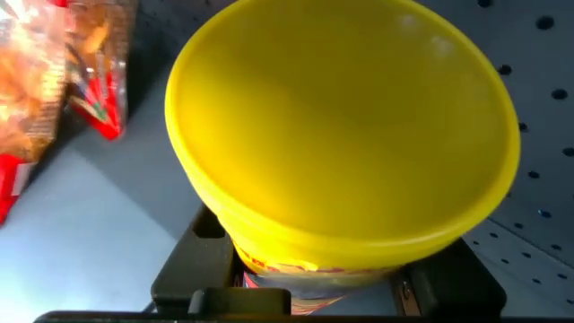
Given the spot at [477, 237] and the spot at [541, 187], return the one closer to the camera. spot at [541, 187]
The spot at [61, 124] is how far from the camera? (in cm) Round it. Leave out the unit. 32
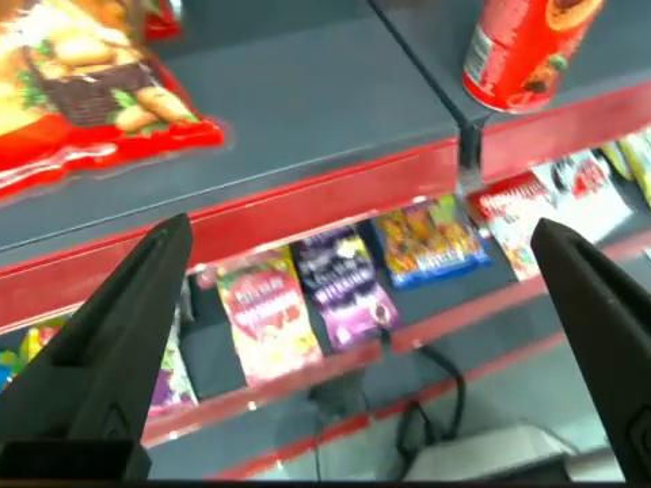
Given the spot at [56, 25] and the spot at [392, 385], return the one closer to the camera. spot at [56, 25]
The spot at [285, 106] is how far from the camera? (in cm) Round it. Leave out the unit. 31
